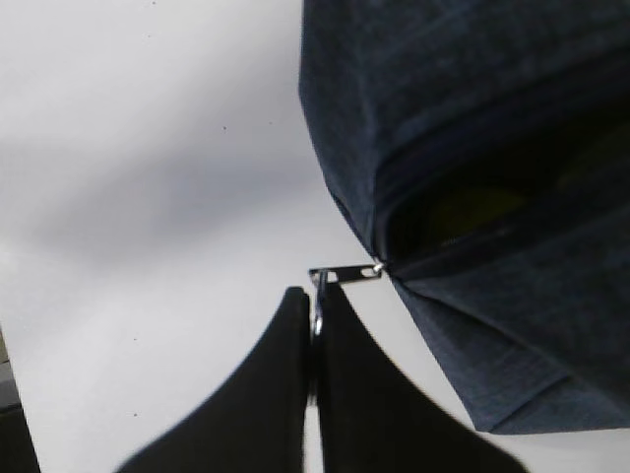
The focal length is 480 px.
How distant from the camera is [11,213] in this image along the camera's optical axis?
0.861ft

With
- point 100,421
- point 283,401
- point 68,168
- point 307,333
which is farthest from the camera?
point 68,168

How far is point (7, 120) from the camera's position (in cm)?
28.4

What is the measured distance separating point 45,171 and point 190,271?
10.7 centimetres

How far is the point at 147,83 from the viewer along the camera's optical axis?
0.28m

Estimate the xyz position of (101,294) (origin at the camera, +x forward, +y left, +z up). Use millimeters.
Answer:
(238, 105, -37)

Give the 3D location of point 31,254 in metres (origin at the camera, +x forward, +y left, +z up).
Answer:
(0.252, 0.147, -0.019)

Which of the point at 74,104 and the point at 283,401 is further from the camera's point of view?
the point at 74,104

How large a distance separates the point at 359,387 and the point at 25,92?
297 mm

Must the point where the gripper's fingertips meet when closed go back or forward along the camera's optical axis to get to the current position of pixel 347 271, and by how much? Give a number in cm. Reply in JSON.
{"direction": "forward", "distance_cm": 10.1}

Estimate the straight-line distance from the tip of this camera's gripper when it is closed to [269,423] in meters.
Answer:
0.06

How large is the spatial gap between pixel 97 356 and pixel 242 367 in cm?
17.5

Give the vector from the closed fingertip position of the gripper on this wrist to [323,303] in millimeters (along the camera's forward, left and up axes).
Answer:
(-14, -3, 7)

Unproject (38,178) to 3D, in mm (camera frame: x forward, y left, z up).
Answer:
(267, 152, 22)

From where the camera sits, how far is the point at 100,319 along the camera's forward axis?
0.23 meters

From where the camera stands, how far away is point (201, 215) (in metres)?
0.24

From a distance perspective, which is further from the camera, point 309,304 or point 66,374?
point 66,374

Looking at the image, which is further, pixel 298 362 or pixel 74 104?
pixel 74 104

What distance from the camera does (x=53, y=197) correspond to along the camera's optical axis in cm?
26.1

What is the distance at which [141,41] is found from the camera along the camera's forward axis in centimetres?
28.8

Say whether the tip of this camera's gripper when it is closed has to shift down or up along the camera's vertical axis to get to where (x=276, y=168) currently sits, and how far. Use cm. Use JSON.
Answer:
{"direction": "up", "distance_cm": 5.1}

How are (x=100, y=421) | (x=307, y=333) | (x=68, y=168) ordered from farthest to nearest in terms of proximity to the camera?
(x=68, y=168) → (x=100, y=421) → (x=307, y=333)

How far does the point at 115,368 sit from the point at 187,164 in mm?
105

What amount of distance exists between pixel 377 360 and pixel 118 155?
0.730 ft

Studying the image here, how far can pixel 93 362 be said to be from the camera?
22.7cm

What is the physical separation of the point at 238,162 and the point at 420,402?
196 millimetres

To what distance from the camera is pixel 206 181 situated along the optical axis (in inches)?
9.83
